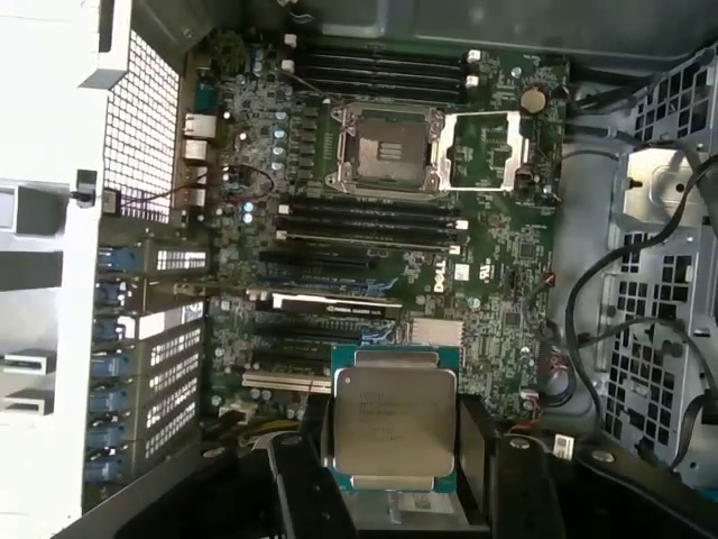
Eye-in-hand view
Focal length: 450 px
farther item, the spot at <147, 414> vs the spot at <606, 37>	the spot at <606, 37>
which nearer the spot at <95, 107> or the green motherboard @ <370, 225>	the spot at <95, 107>
the spot at <505, 520> depth	8.0 cm
greater camera distance (the spot at <273, 93>, the spot at <318, 475>)	the spot at <273, 93>
the spot at <147, 414> ↔ the green motherboard @ <370, 225> distance	21.3 cm
distance from camera to the spot at <380, 156>	36.6 cm
